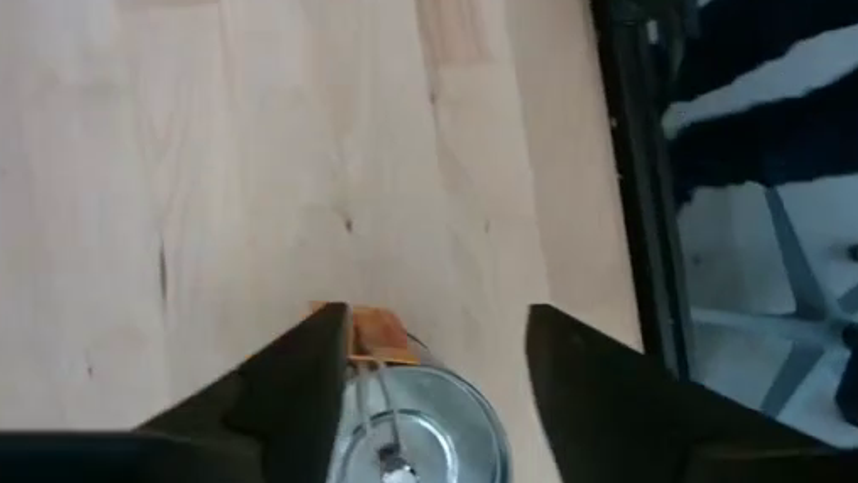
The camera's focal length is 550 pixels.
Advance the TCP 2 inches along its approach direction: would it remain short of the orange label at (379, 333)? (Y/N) Y
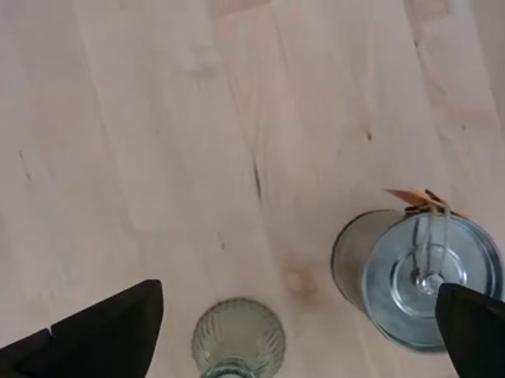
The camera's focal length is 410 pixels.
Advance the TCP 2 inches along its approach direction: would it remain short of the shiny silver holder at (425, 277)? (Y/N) Y
